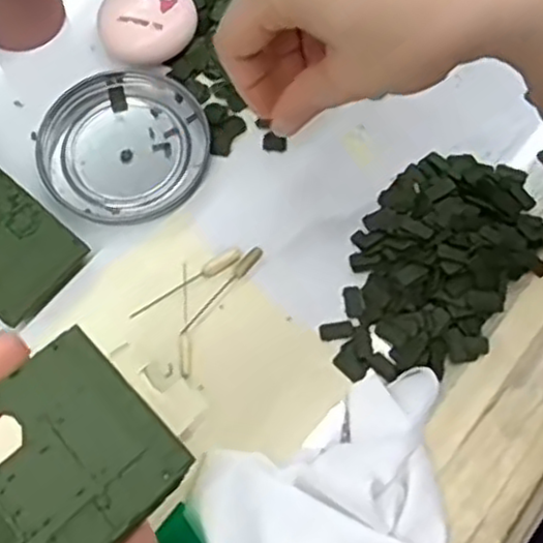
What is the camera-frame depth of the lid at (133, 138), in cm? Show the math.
Opposite edges: (35, 145), (210, 145)
Actual size across the view: about 8.4 cm
Apparent size = 210 - 35 = 175 px
Focal length: about 730 px
Depth = focal length * actual size / apparent size = 730 * 8.4 / 175 = 35.0 cm
